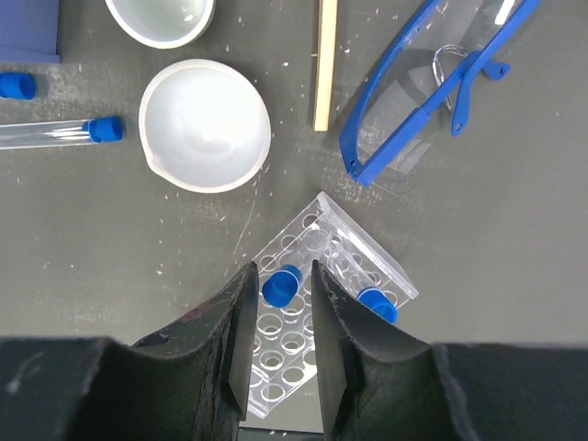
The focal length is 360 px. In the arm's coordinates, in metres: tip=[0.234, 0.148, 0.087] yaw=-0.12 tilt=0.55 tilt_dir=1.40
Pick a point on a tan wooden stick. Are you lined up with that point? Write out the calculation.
Tan wooden stick: pixel (327, 28)
Spot straight below the gripper: (282, 216)
Error right in the image ≈ 0.021 m
Error up in the image ≈ 0.102 m
Image right, in the arm's axes = (cos(yaw), sin(yaw)) = (cos(-0.12), sin(-0.12)) = (0.993, -0.120)
Image up, in the arm's axes = (-sin(yaw), cos(yaw)) = (0.120, 0.993)
Move = error right · image right + error up · image up = 0.021 · (0.993, -0.120) + 0.102 · (0.120, 0.993) = (0.033, 0.099) m
Target = tip + move = (0.234, 0.148) + (0.033, 0.099) = (0.267, 0.247) m
Length of the move = √(0.033² + 0.099²) = 0.104 m
Lined up (within 0.02 m)? 0.104 ≥ 0.02, so no
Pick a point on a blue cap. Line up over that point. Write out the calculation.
Blue cap: pixel (16, 86)
Spot straight below the gripper: (282, 216)
Error right in the image ≈ -0.134 m
Error up in the image ≈ 0.074 m
Image right, in the arm's axes = (cos(yaw), sin(yaw)) = (cos(-0.12), sin(-0.12)) = (0.993, -0.120)
Image up, in the arm's axes = (-sin(yaw), cos(yaw)) = (0.120, 0.993)
Move = error right · image right + error up · image up = -0.134 · (0.993, -0.120) + 0.074 · (0.120, 0.993) = (-0.124, 0.090) m
Target = tip + move = (0.234, 0.148) + (-0.124, 0.090) = (0.110, 0.238) m
Length of the move = √((-0.124)² + 0.090²) = 0.153 m
Already lined up (within 0.02 m)? 0.153 ≥ 0.02, so no
